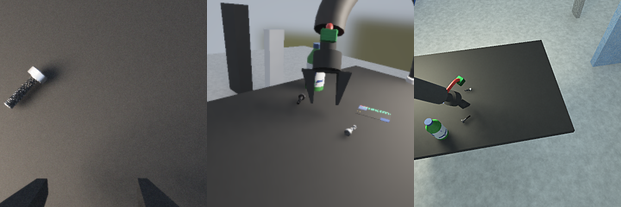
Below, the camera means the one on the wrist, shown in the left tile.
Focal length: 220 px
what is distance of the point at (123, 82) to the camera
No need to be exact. About 18cm.
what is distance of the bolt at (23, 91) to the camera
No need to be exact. About 17cm.
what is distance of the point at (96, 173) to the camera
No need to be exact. About 17cm.
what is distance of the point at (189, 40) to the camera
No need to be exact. About 19cm.
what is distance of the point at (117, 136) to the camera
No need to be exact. About 18cm.
